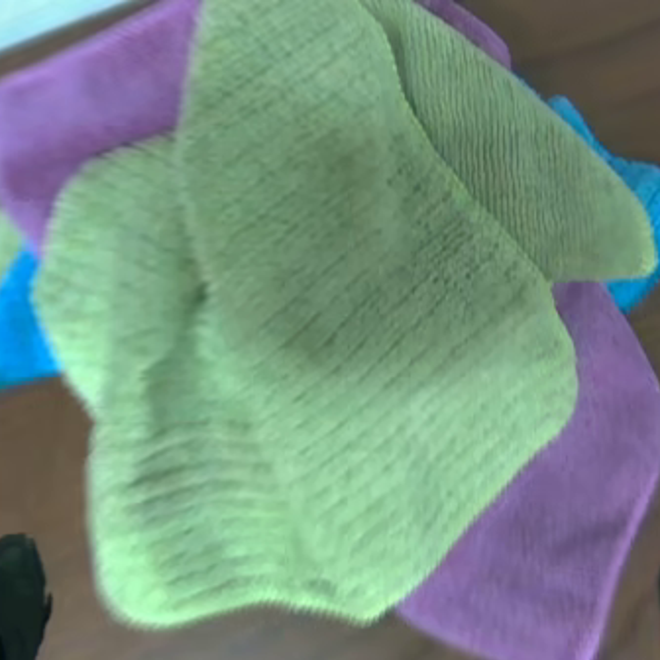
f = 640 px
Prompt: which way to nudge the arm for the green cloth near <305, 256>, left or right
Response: The green cloth near <305, 256>? left.

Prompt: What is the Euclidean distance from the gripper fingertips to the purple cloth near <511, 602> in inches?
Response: Something like 5.4 in.

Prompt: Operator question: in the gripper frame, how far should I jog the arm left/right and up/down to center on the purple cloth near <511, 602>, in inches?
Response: Move 2.2 in to the right and 3.6 in down.

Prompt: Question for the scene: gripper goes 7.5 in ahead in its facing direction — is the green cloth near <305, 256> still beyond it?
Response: no

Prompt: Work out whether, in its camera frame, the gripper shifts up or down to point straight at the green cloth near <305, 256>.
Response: Camera frame says up.

